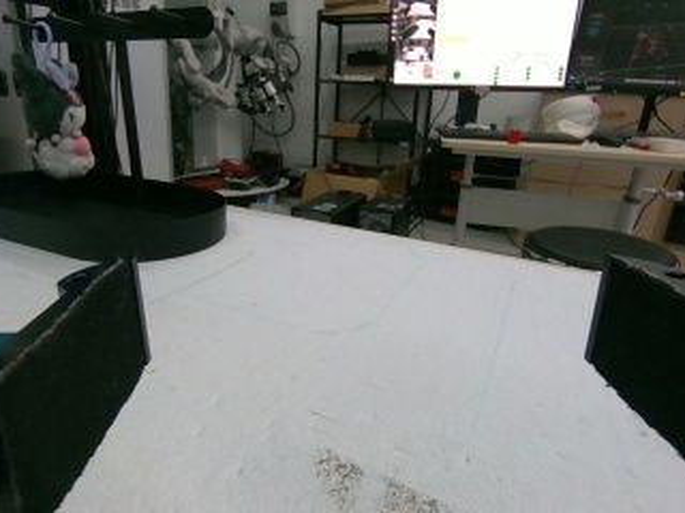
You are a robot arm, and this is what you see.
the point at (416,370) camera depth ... 23.7 cm
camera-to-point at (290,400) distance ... 20.9 cm
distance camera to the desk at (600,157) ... 129.9 cm
